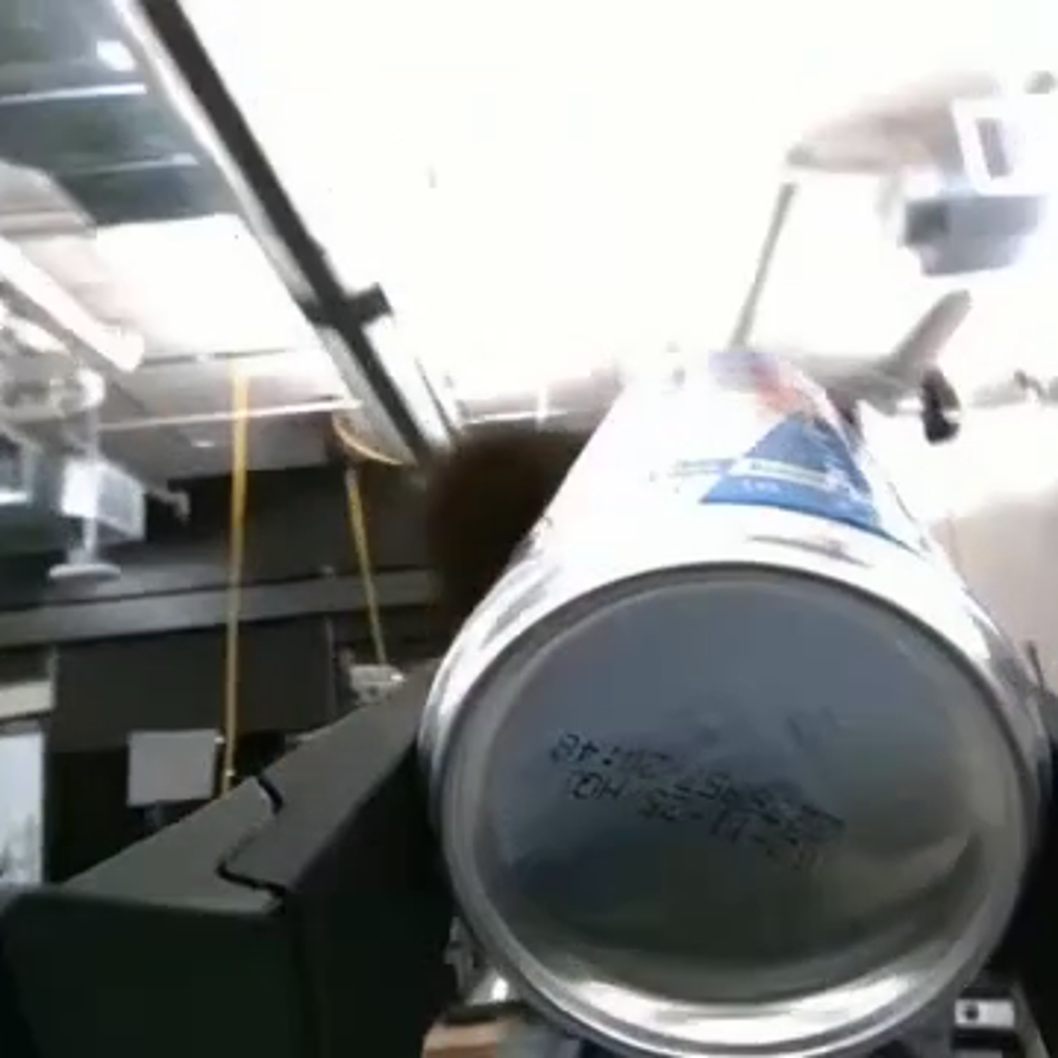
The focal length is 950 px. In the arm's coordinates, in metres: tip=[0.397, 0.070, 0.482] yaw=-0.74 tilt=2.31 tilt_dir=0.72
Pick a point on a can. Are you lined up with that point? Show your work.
Can: pixel (736, 739)
Going straight down, the gripper lands at: (712, 705)
Offset right in the image ~ -0.001 m
Offset up in the image ~ -0.028 m
Image right, in the arm's axes = (cos(yaw), sin(yaw)) = (cos(-0.74), sin(-0.74)) = (0.738, -0.674)
Image up, in the arm's axes = (-sin(yaw), cos(yaw)) = (0.674, 0.738)
Move = offset right * image right + offset up * image up = -0.001 * (0.738, -0.674) + (-0.028) * (0.674, 0.738) = (-0.020, -0.020) m
New position = tip + move = (0.397, 0.070) + (-0.020, -0.020) = (0.377, 0.050) m
Distance to move = sqrt((-0.020)**2 + (-0.020)**2) = 0.028 m
Lined up (within 0.02 m)? 0.028 >= 0.02, so no
